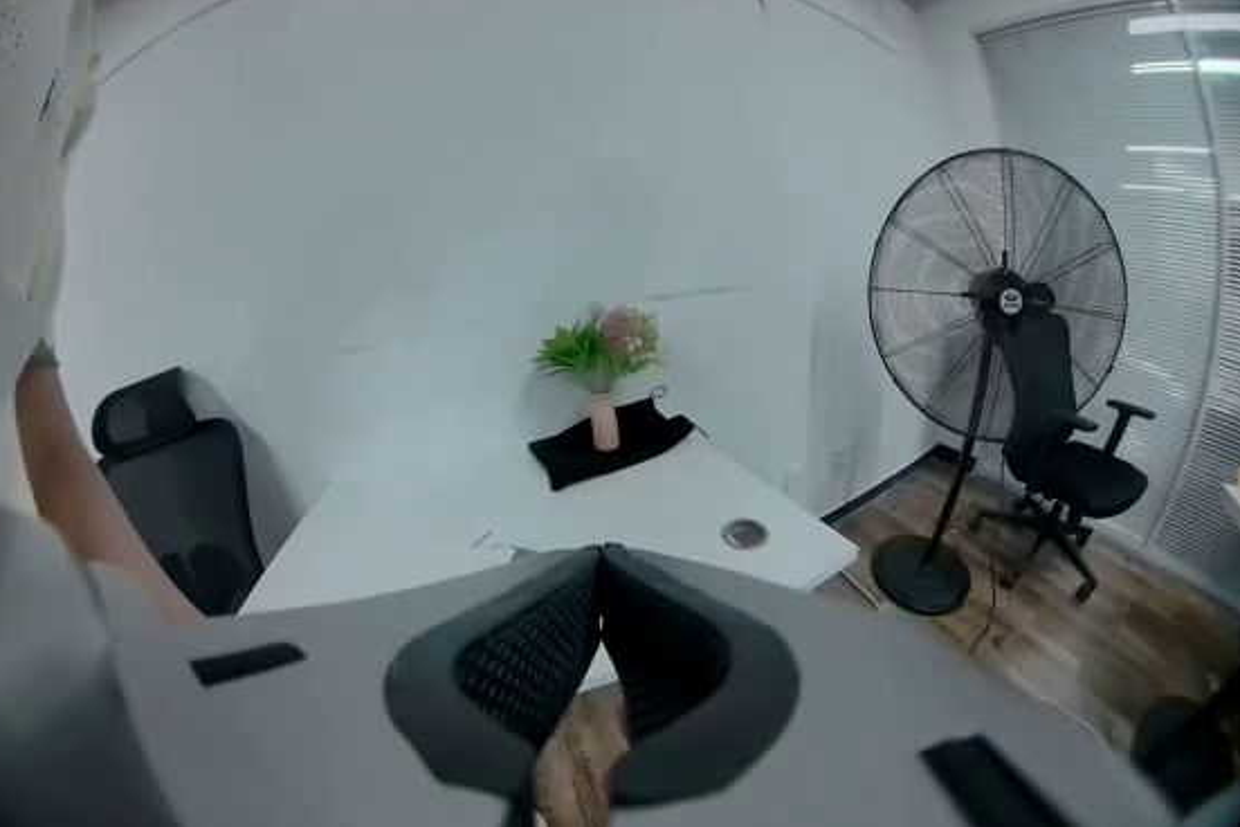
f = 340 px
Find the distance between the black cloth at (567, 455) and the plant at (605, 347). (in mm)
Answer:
Roughly 240 mm
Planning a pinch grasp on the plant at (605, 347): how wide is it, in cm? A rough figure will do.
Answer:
Roughly 14 cm
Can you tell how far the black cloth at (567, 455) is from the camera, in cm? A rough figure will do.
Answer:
Roughly 70 cm
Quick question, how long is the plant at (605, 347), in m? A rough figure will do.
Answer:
Roughly 0.23 m
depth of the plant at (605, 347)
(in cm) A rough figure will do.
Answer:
Roughly 67 cm
